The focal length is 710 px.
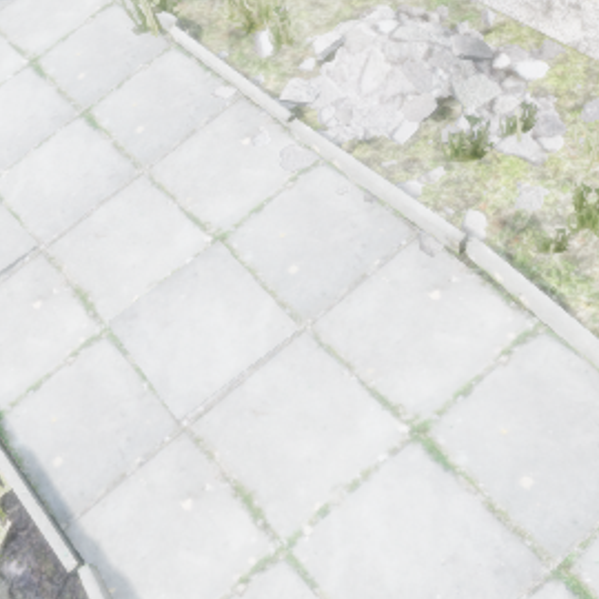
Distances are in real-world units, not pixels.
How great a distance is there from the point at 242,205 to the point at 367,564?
269cm

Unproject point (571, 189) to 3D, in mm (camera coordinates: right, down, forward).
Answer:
(1715, -676, 4762)

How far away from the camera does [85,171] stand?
18.8 feet

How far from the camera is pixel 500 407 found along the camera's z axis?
4079 mm

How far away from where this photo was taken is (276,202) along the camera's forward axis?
518cm

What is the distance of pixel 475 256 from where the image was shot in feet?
14.9

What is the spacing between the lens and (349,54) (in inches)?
220

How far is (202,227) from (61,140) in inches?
68.0

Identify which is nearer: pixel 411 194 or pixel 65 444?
pixel 65 444

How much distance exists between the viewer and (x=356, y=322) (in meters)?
4.54

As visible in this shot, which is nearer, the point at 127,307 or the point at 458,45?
the point at 127,307

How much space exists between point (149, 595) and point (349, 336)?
1.96m

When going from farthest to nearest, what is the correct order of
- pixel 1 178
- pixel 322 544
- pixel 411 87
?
pixel 1 178 > pixel 411 87 > pixel 322 544

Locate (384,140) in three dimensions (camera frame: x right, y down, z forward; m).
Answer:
(0.59, -1.11, 5.28)

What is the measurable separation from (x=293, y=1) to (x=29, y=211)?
9.36 ft

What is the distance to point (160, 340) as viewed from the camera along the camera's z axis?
15.4 feet

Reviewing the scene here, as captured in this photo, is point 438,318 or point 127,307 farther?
point 127,307

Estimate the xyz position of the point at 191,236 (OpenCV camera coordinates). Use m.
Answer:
(-0.80, -0.44, 5.16)

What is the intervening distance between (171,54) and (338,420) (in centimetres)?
373

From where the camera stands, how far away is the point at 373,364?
4.36 metres

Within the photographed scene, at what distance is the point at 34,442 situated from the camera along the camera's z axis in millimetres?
4508

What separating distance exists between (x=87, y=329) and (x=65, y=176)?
60.0 inches

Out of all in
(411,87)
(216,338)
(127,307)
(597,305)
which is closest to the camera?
(597,305)
